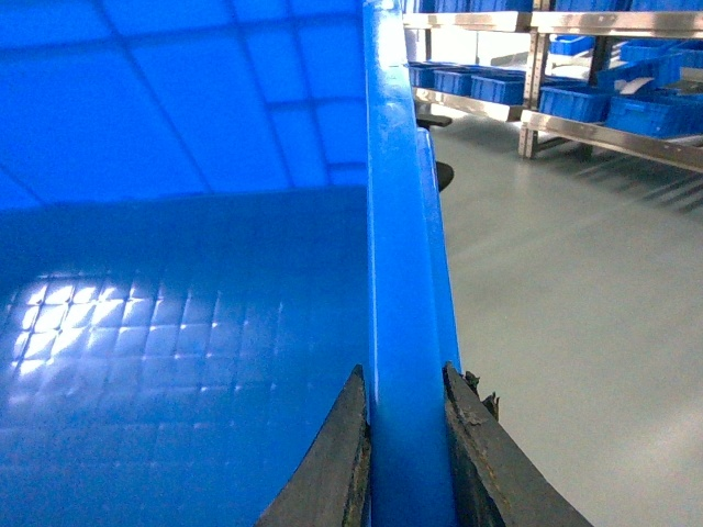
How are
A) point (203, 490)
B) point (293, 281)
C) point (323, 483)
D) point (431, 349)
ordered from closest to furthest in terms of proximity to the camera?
point (323, 483), point (431, 349), point (203, 490), point (293, 281)

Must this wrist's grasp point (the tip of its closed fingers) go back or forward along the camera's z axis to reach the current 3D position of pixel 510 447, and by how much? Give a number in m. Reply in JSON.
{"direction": "back", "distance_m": 0.027}

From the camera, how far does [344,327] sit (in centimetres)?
26.9

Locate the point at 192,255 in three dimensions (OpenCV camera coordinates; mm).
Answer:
(-118, -13, 312)

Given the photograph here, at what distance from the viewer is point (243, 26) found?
0.222 m

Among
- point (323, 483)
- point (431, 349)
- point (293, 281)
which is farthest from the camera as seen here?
point (293, 281)

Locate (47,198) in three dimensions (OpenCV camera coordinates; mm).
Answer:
(-245, -59, 346)

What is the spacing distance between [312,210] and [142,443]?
0.592ft

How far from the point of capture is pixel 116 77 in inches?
9.63

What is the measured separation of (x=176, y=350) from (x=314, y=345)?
0.288 feet

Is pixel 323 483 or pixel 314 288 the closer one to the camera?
pixel 323 483

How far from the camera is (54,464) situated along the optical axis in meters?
0.247

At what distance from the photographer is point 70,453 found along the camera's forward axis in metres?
0.248

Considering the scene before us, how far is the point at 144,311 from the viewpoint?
294mm

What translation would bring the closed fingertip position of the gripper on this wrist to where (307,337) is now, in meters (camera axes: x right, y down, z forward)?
(-0.041, 0.016, 0.168)

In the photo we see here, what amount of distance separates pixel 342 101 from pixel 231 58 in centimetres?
6.4

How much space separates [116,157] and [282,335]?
0.173 m

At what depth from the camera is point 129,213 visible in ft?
1.110

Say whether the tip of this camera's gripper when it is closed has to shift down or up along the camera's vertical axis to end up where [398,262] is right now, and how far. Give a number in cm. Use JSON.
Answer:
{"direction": "up", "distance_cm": 2.5}

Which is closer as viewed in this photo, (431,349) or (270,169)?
(431,349)

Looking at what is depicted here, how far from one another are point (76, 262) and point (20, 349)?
0.069 metres

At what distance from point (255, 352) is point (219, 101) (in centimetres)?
15.1

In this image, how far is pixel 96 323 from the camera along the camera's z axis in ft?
0.964

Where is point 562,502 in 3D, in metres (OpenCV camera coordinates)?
(0.030, 0.034, 0.066)

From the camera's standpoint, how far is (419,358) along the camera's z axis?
9.3cm

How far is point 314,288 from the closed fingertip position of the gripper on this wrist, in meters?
0.190

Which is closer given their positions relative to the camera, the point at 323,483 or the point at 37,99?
the point at 323,483
